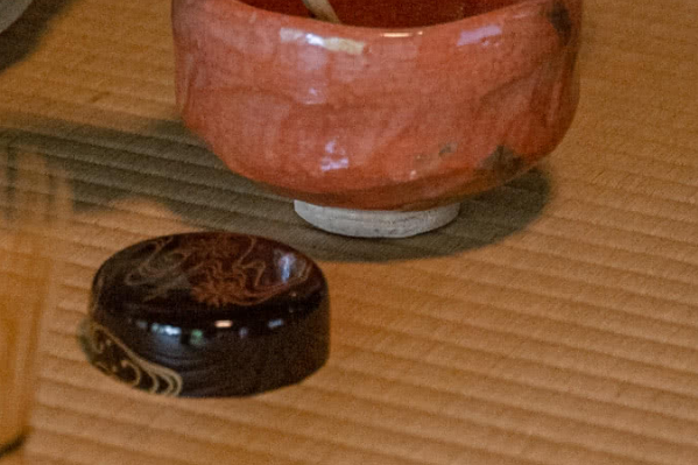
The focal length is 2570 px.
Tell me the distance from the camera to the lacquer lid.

700 mm

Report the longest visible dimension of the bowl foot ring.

48 mm

